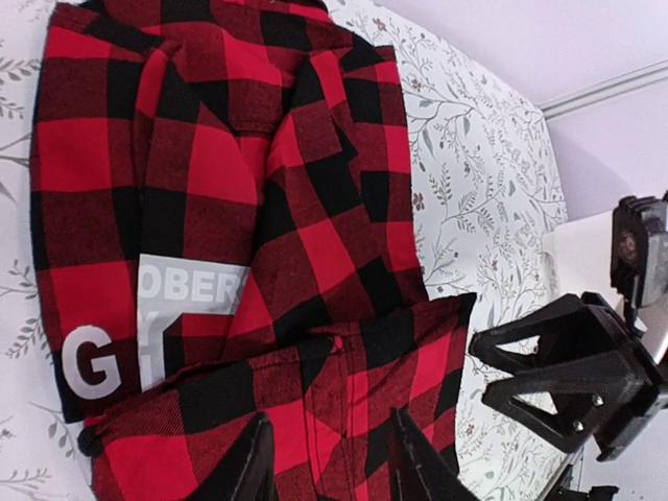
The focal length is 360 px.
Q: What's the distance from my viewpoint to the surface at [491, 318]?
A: Depth: 357 mm.
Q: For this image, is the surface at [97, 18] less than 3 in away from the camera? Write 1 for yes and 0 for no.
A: 0
